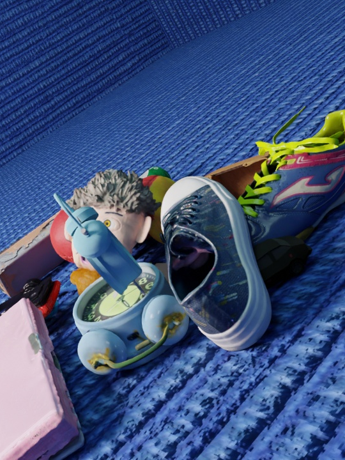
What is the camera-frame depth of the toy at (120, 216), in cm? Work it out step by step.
Opposite edges: (49, 231), (174, 182)
True size parallel to the image plane ≈ 19.6 cm
Size in pixels = √((174 - 49)² + (231 - 182)²) = 134 px
Focal length ≈ 590 px
Distance = focal length × true size / size in pixels = 590 × 19.6 / 134 = 86.3 cm
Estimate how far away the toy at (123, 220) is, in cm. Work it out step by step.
Opposite edges: (60, 256), (147, 186)
True size parallel to the image plane ≈ 14.4 cm
Size in pixels = √((147 - 60)² + (256 - 186)²) = 112 px
Distance = focal length × true size / size in pixels = 590 × 14.4 / 112 = 75.9 cm
